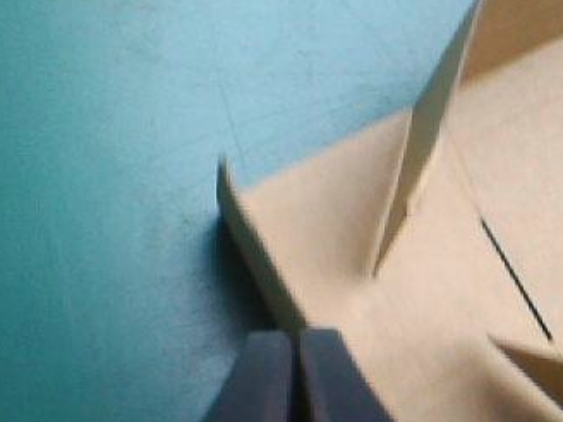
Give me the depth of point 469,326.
37.1 cm
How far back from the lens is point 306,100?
39.1 cm
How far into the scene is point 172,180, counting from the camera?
37.4 cm
